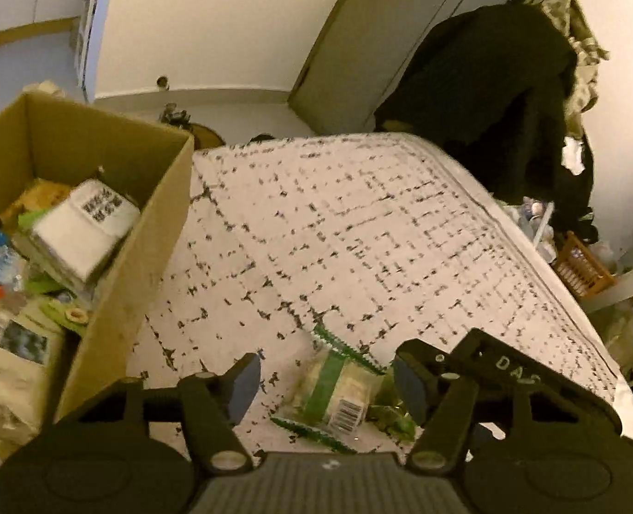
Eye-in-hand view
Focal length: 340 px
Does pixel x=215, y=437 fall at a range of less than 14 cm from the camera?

Yes

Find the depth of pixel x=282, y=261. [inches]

About 11.5 in

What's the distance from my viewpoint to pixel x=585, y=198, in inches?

About 23.4 in

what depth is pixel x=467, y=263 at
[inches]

About 15.4 in

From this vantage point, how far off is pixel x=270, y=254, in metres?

About 0.291 m

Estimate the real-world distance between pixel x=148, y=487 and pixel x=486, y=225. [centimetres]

About 51.8 cm

